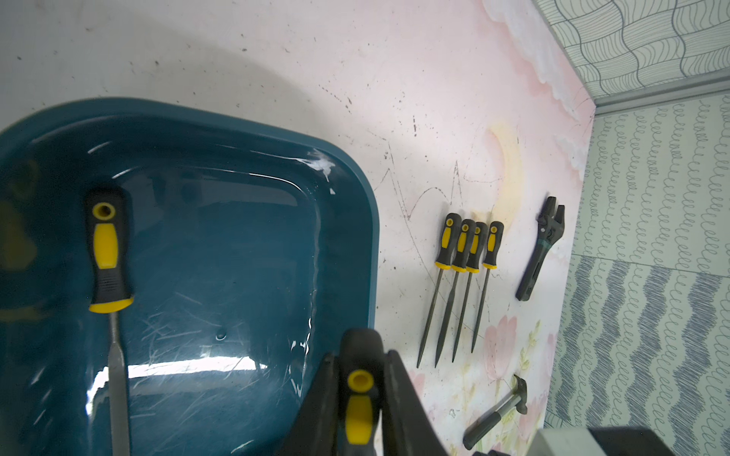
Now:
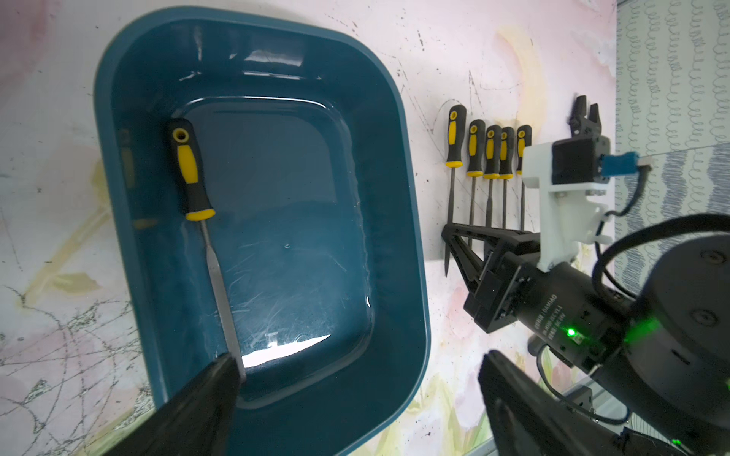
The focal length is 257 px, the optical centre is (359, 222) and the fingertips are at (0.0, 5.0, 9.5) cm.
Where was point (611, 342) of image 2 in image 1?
out of view
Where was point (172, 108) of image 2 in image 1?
[105, 172]
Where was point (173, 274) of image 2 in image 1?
[55, 378]
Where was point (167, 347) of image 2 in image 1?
out of view
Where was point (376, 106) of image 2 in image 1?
[350, 218]
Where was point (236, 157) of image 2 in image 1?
[179, 232]
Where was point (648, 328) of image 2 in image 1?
out of view
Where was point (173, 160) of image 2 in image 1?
[88, 238]
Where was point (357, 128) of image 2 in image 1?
[331, 215]
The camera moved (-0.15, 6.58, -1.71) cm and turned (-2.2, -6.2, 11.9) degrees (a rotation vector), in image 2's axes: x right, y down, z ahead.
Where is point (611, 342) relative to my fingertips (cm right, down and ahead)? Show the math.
In image 1: out of view, so can't triangulate
Depth by eye ≈ 15.9 cm
Right of the camera ≈ 15.7 cm
Down from the camera ≈ 7.0 cm
From the fingertips = (right, down, depth) - fingertips = (15.7, 7.0, 15.9) - (0.0, 5.0, 9.5) = (15.7, 2.0, 6.4) cm
If I closed now, would that point be between the fingertips? no
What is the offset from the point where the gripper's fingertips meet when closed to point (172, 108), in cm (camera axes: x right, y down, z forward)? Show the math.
In image 1: (105, 172)
Lens distortion: small
Corrected for the turn = (105, 172) rotated by (2.2, 6.2, -11.9) degrees = (149, 213)
Parallax in y = 213 - 108 = 105 px
Pixels from centre = 213 - 222 = -9 px
Depth = (focal length * move down - pixels from centre * move ahead) / parallax = (257 * 6.58 - (-9) * (-1.71)) / 105 = (1691.06 - 15.39) / 105 = 1675.67 / 105 = 16.0 cm
Right of the camera ≈ -11.7 cm
Down from the camera ≈ -6.6 cm
From the fingertips = (right, down, depth) - fingertips = (-11.7, -6.6, 16.0) - (0.0, 5.0, 9.5) = (-11.7, -11.6, 6.5) cm
If I closed now, would that point be between the fingertips? no
